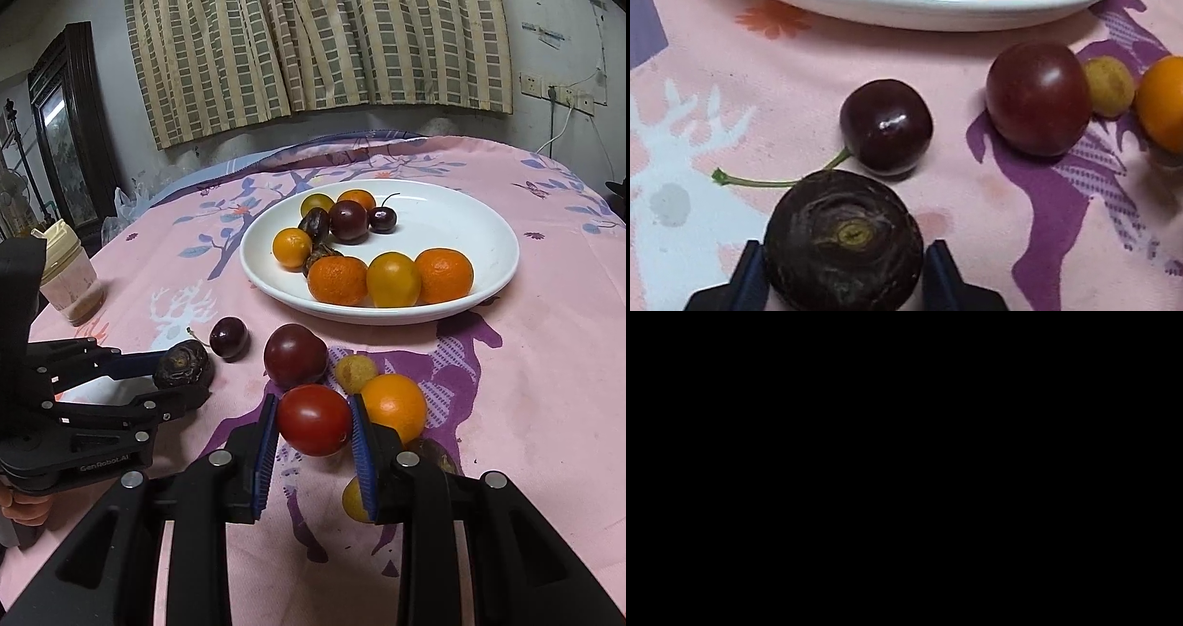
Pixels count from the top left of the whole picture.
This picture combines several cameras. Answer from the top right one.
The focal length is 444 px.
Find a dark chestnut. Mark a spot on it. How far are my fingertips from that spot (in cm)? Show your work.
Where the fingertips would meet: at (843, 260), depth ≈ 13.1 cm
Dark chestnut: at (844, 251), depth ≈ 10.8 cm
Ahead = object depth - fingertip depth = 10.8 - 13.1 = -2.3 cm
Right of the fingertips ≈ 0.0 cm
Down from the fingertips ≈ -0.8 cm
Straight-line distance = √(ahead² + right² + down²) = √((-2.3)² + 0.0² + (-0.8)²) = 2.4 cm
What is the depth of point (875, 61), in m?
0.17
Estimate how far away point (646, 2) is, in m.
0.20
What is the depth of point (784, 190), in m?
0.14
